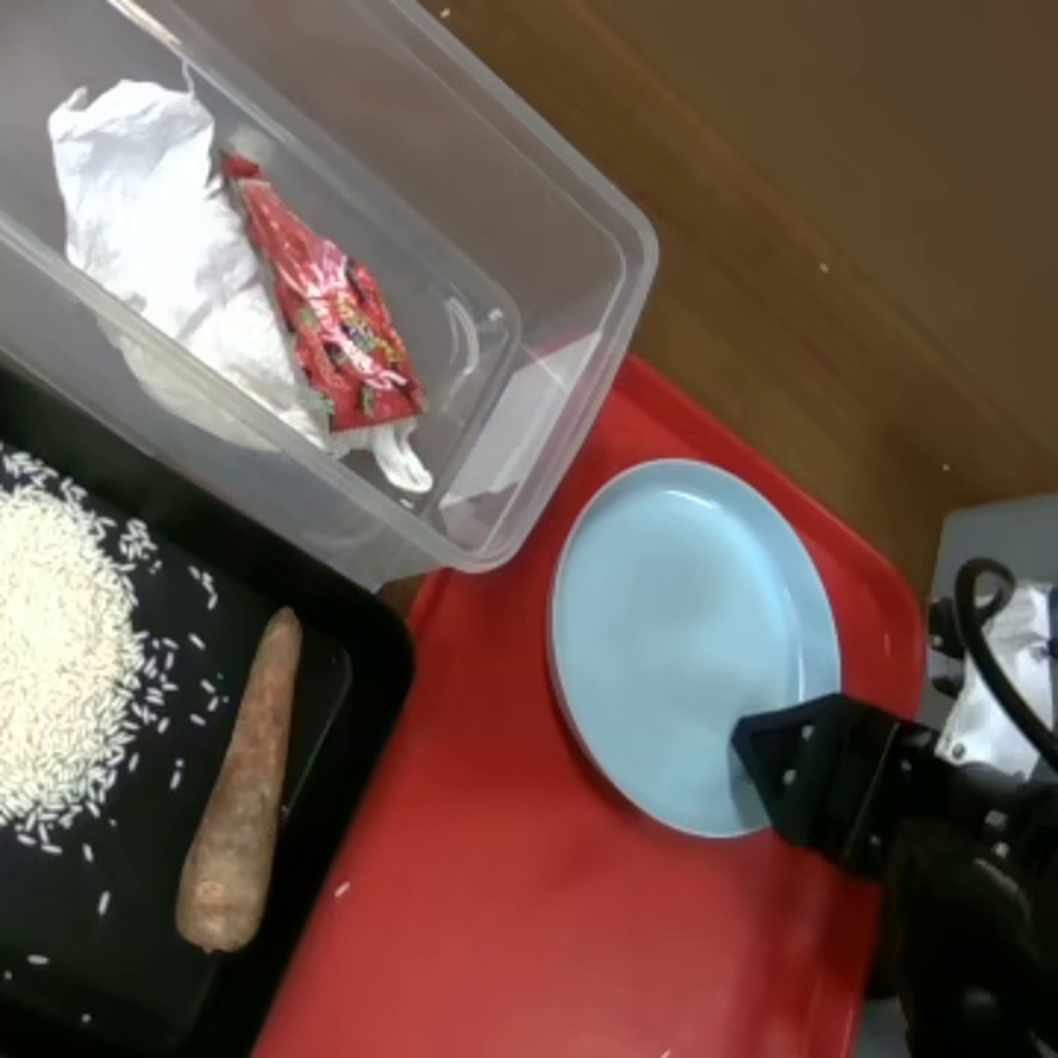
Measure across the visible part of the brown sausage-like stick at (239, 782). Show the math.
True size ≈ 11.4 cm
Opposite edges: (214, 951), (262, 635)
Size in pixels = √((262 - 214)² + (951 - 635)²) = 320 px
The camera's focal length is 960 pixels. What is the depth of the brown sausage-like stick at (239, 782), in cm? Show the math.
Depth = focal length × true size / size in pixels = 960 × 11.4 / 320 = 34.2 cm
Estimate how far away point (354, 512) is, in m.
0.324
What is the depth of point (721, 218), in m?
0.583
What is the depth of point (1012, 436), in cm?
67.1
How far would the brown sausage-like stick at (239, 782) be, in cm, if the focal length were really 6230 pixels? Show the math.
Depth = focal length × true size / size in pixels = 6230 × 11.4 / 320 = 221.9 cm
